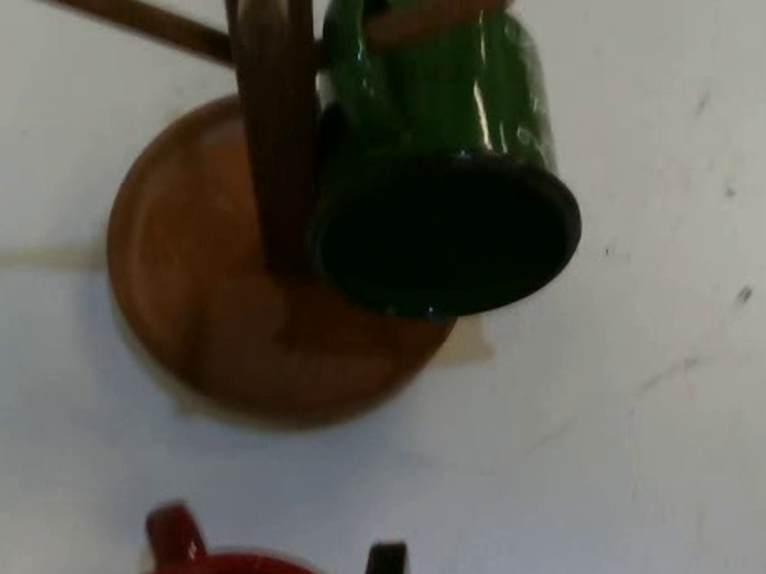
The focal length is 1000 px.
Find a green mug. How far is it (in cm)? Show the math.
Location: (447, 220)
Opposite edges: (322, 151), (553, 165)
Apparent span = sqrt((553 - 322)**2 + (165 - 151)**2) = 231 px
Actual span ~ 7.4 cm
Depth = focal length * actual span / apparent span = 1000 * 7.4 / 231 = 32.0 cm
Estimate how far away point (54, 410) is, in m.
0.41
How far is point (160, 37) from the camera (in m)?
0.28
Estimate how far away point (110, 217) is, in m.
0.41
